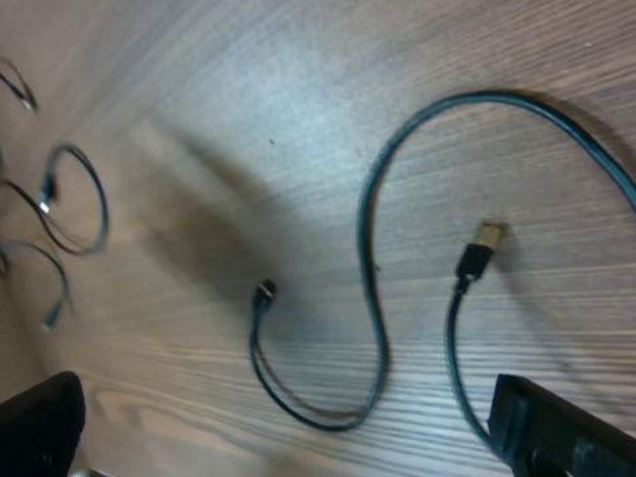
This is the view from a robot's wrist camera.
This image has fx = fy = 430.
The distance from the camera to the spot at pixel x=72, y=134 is 0.47 m.
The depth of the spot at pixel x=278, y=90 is 0.29 m.
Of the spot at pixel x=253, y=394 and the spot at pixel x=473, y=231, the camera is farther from the spot at pixel x=253, y=394.
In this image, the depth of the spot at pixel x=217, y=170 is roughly 0.35 m.
